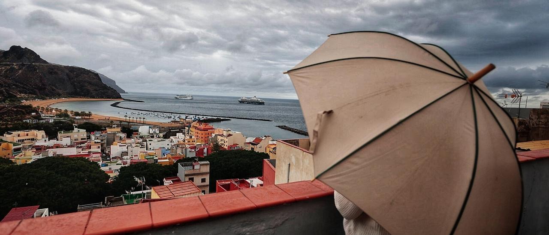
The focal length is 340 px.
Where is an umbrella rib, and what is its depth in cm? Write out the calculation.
Pixel: (380, 58)
Edges: (286, 71), (462, 78)
Span in the image = sqrt((462 - 286)**2 + (78 - 71)**2) = 176 px
True span ~ 48.0 cm
Depth = focal length * true span / span in the image = 340 * 48.0 / 176 = 92.7 cm
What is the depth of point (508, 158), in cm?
93.4
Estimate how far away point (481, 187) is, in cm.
92.8
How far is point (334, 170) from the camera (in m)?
0.93
